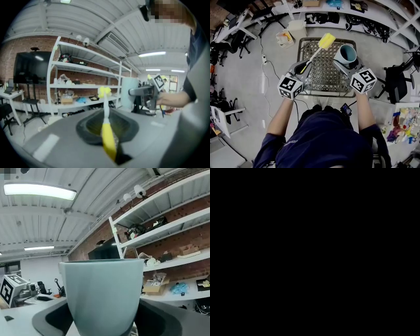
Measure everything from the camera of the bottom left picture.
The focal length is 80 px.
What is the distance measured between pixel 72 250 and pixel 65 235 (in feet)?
3.515

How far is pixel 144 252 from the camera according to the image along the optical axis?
149.6 centimetres

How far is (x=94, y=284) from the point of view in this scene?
0.061m

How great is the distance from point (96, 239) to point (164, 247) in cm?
195.7

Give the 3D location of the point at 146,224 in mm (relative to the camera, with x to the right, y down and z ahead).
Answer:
(821, -553, 1431)

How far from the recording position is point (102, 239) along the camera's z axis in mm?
2380

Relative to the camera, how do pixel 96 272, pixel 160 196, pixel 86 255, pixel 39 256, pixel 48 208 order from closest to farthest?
pixel 96 272 < pixel 160 196 < pixel 48 208 < pixel 86 255 < pixel 39 256

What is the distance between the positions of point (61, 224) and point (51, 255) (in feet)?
8.603

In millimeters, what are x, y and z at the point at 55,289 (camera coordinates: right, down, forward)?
(-2842, 2117, 3736)

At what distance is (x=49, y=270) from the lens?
3916 millimetres

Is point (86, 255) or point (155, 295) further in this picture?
point (86, 255)

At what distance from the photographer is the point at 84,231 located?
313.5 centimetres

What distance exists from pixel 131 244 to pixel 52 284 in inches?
184.66

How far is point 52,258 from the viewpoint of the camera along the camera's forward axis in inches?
167.53

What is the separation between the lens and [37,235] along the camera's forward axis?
228.6 cm

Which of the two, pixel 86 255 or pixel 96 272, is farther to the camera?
pixel 86 255

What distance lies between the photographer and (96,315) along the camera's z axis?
62mm

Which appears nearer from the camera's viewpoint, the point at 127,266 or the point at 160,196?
the point at 127,266

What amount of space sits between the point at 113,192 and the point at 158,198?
1.251 metres

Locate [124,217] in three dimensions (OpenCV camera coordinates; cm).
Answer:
(28.6, -52.7, 111.7)

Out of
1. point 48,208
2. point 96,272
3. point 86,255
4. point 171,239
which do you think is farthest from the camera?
point 86,255

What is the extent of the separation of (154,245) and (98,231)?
1.701m

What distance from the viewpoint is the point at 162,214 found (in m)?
1.179
